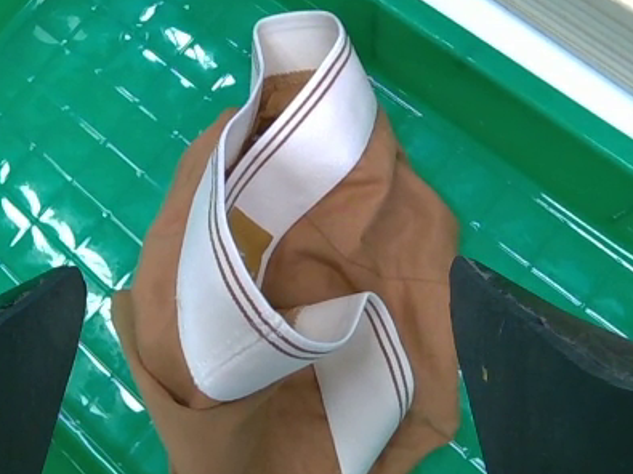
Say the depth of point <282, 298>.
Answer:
0.257 m.
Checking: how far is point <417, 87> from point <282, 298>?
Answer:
0.110 m.
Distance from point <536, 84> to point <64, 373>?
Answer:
0.184 m.
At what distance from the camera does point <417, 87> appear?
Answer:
0.279 m.
